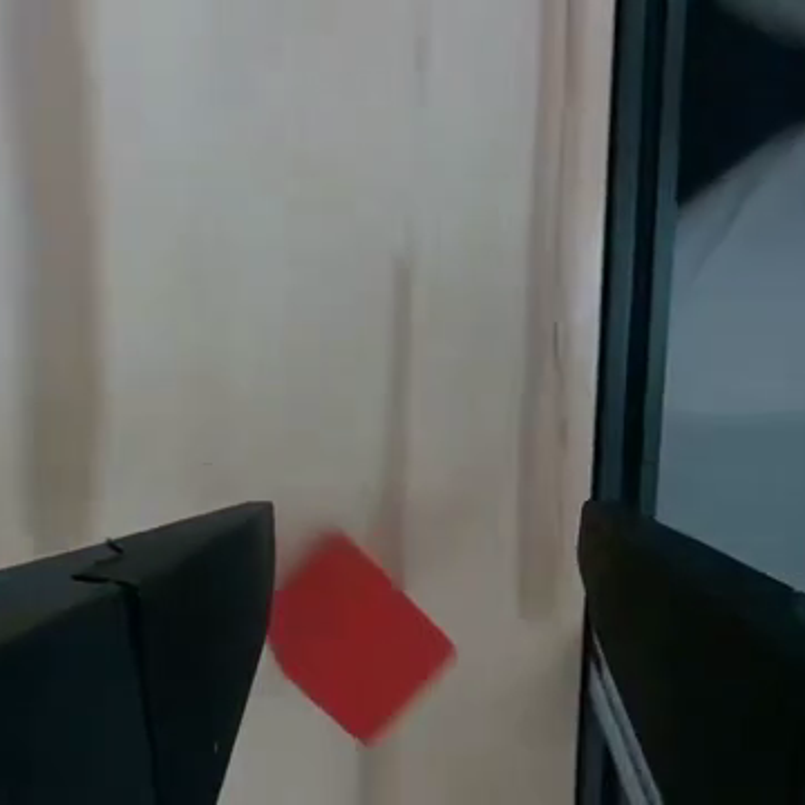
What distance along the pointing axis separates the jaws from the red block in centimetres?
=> 2.5
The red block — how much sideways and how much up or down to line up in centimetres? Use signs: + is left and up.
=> +1.0, -4.0
